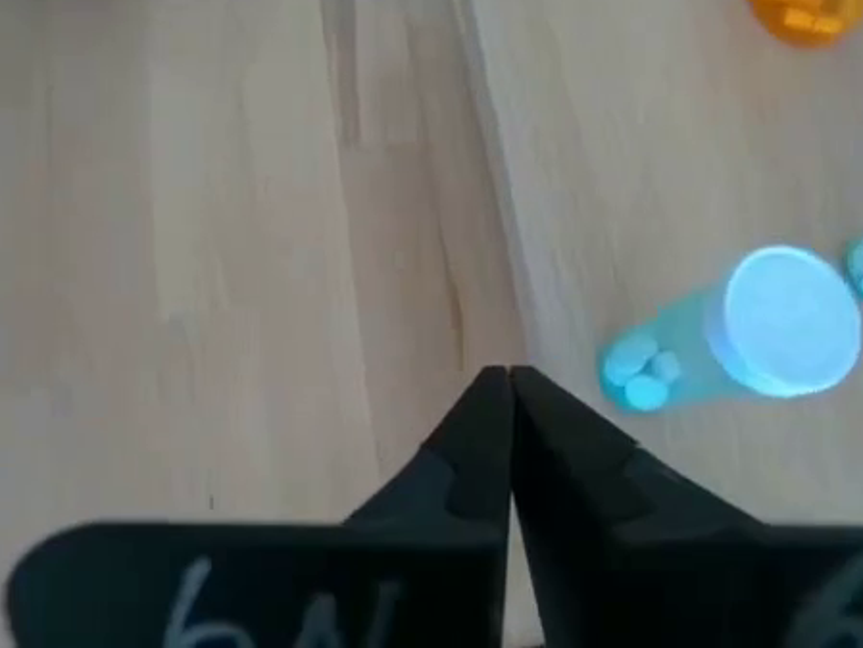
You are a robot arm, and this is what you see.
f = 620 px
Right or left: which way would the white cap at [781, 310] need to move to be horizontally centred in the frame?
left

Is the width of the white cap at [781, 310] shorter than 56 mm? True or false?
true

